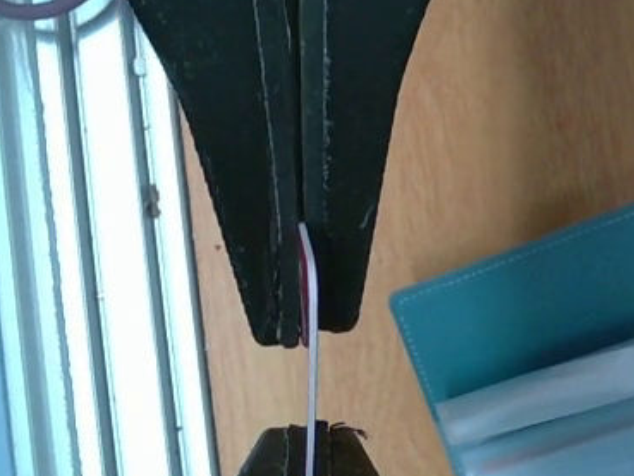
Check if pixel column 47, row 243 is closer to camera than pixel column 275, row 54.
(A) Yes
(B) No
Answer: B
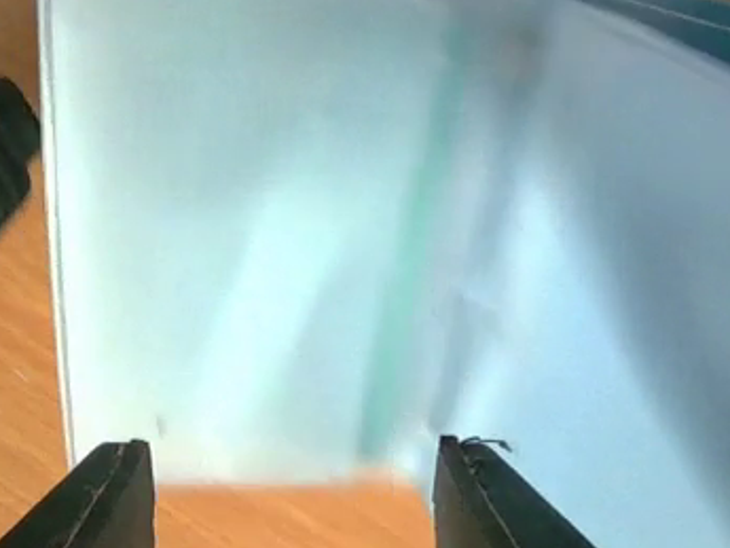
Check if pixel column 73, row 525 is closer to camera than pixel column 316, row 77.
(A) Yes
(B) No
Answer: A
